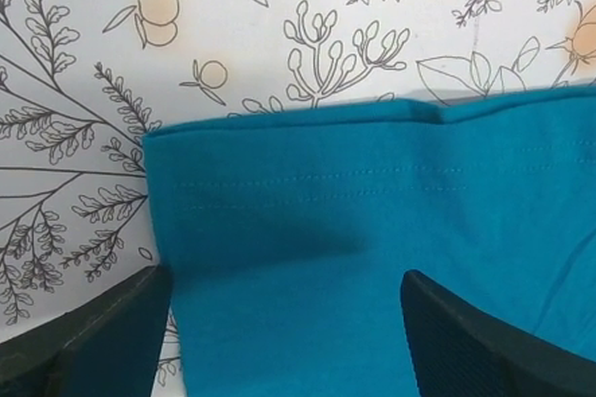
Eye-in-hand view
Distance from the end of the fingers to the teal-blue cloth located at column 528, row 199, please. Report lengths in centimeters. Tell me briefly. Straight-line range from the fingertips to the teal-blue cloth located at column 528, row 199: 8.9 centimeters.
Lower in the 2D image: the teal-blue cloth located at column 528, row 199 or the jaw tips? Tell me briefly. The jaw tips are lower in the 2D image.
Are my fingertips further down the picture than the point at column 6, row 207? Yes.
